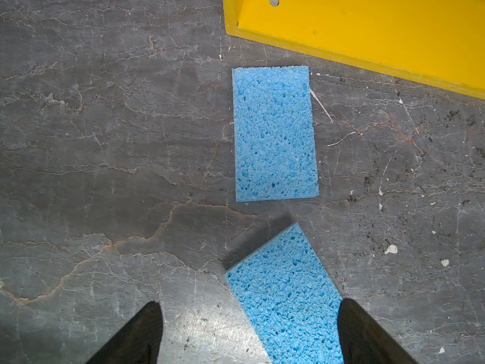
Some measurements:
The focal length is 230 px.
Q1. Lateral shift needed to align the end effector with the light blue sponge located at (286, 293)?
A) left by 3.2 centimeters
B) right by 3.2 centimeters
A1. B) right by 3.2 centimeters

Q2. What distance along the pointing axis separates the jaws from the light blue sponge located at (286, 293)?
A) 13.7 centimeters
B) 7.3 centimeters
A2. B) 7.3 centimeters

